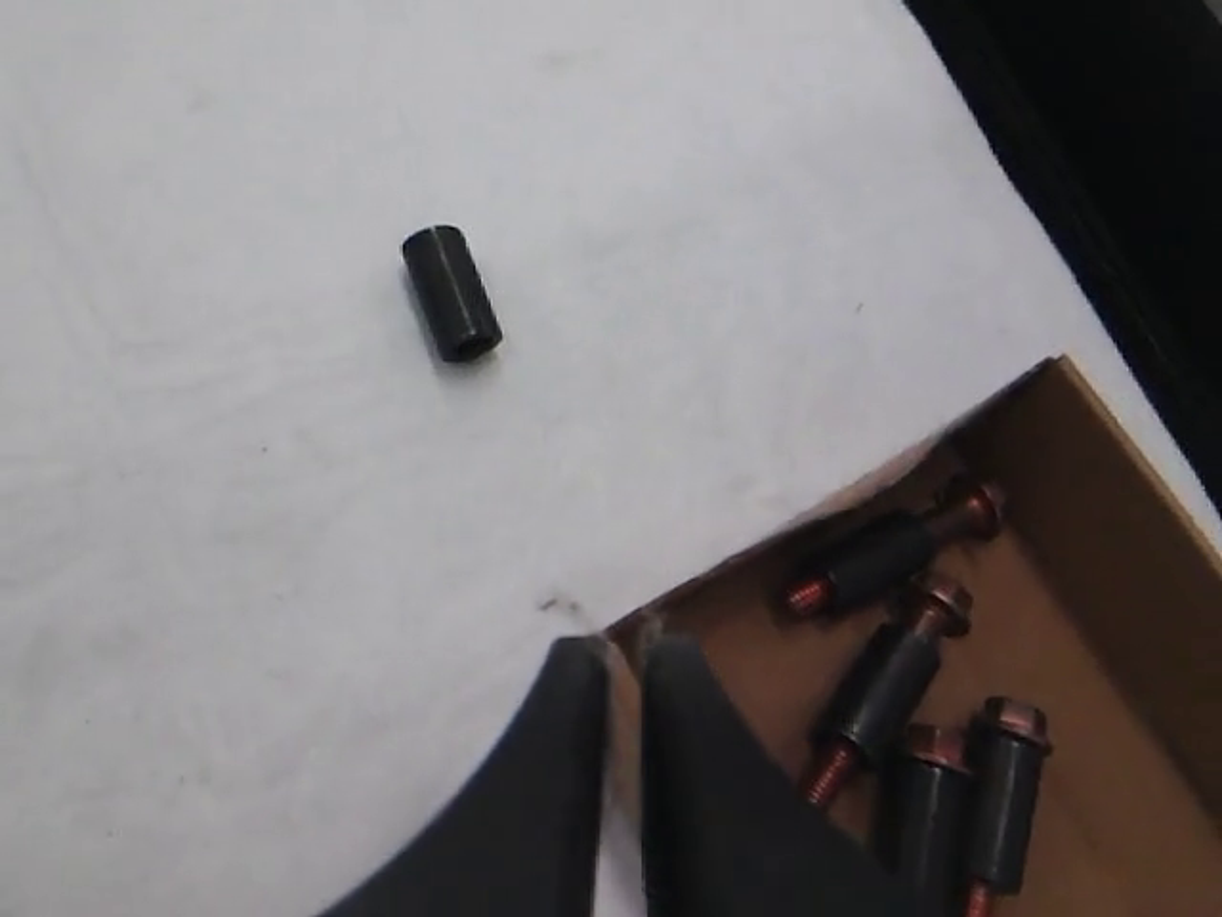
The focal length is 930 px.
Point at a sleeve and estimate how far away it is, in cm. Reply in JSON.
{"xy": [453, 291], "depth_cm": 22.3}
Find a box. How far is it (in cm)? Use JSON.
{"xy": [1127, 497], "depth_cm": 22.7}
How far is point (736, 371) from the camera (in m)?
0.25
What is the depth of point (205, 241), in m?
0.23
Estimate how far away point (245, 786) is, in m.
0.20
